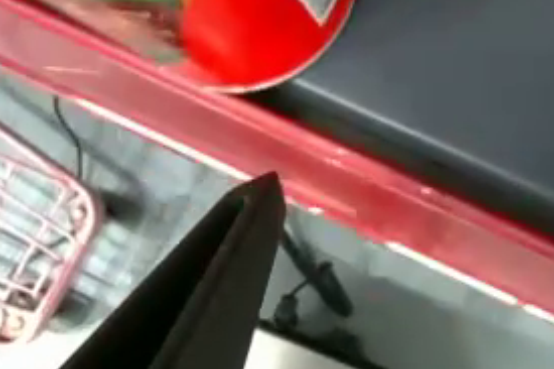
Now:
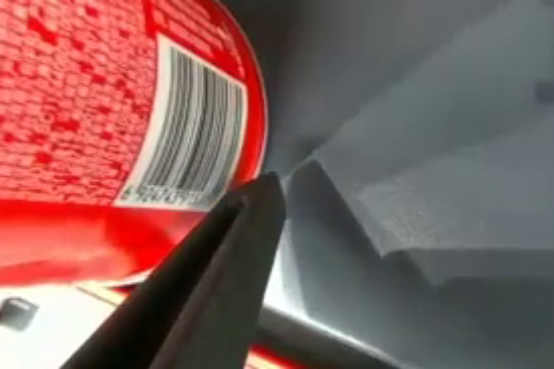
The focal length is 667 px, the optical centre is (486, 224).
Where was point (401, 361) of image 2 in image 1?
[452, 156]
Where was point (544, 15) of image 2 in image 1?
out of view
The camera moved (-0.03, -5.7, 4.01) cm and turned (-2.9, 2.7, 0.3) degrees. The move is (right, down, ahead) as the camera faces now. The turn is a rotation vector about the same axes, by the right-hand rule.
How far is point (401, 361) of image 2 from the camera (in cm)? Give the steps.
In image 1: (452, 156)
Lens distortion: small
With the camera's turn undone = (452, 156) rotated by (2.9, -2.7, -0.3) degrees = (420, 122)
Parallax in y = 122 - 361 = -239 px
Pixels from centre = 122 - 224 = -102 px
Depth = (focal length * move down - pixels from centre * move ahead) / parallax = (667 * (-5.7) - (-102) * 4.01) / (-239) = (-3801.9 - (-409.02)) / (-239) = -3392.88 / (-239) = 14.2 cm
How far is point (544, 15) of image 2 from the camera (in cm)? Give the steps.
In image 1: out of view, so can't triangulate
Estimated depth ≈ 14.7 cm
